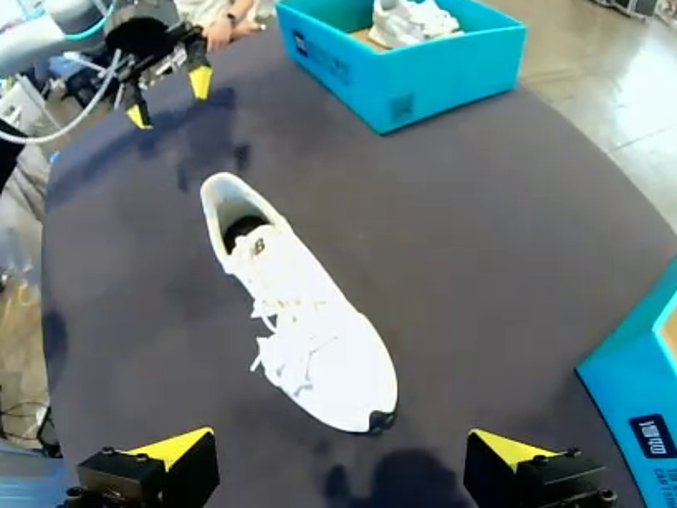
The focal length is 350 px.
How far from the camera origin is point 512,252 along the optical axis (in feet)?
1.257

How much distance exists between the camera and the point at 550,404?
0.291 metres

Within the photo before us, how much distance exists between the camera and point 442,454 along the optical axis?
0.285m

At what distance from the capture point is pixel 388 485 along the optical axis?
0.909ft

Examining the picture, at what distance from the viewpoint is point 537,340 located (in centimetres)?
32.7

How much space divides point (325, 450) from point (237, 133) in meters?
0.503

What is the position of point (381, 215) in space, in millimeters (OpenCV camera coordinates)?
(53, -48, 430)

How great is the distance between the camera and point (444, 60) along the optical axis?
429 mm

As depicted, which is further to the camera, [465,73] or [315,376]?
[465,73]

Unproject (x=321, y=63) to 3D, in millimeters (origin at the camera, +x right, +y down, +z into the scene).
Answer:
(-29, -332, 539)

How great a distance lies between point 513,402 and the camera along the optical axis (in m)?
0.299

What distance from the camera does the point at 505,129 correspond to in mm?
489

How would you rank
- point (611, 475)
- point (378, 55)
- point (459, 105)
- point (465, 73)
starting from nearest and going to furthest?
point (611, 475)
point (378, 55)
point (465, 73)
point (459, 105)

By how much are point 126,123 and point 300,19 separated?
1.538ft

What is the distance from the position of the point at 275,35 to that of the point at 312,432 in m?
0.884

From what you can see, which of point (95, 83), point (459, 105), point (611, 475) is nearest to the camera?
point (611, 475)

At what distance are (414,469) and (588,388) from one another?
0.211 m

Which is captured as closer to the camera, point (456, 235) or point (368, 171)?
point (456, 235)

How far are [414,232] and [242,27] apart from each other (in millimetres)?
1340

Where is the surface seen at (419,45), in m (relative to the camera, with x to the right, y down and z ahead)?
(0.103, -0.279, 0.392)

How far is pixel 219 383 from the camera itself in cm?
35.1

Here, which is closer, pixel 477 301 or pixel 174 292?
pixel 477 301

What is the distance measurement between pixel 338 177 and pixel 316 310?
23.9 centimetres
